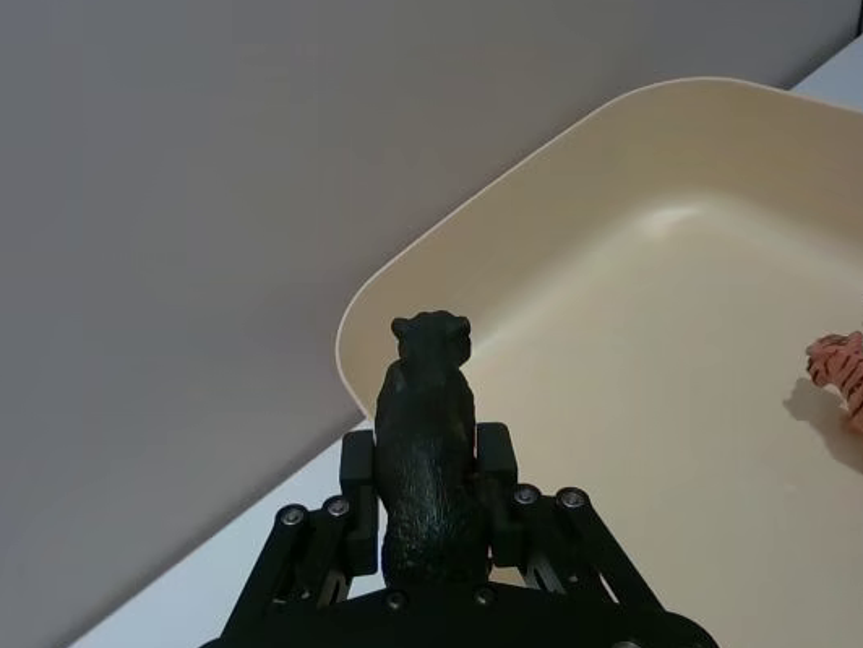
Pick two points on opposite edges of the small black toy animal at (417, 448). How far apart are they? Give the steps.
Real size ~ 2.4 cm
Endpoints: (376, 452), (472, 444)
Apparent size = sqrt((472 - 376)**2 + (452 - 444)**2) = 96 px
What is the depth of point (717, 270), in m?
0.34
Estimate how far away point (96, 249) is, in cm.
23.7
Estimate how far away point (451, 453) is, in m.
0.16
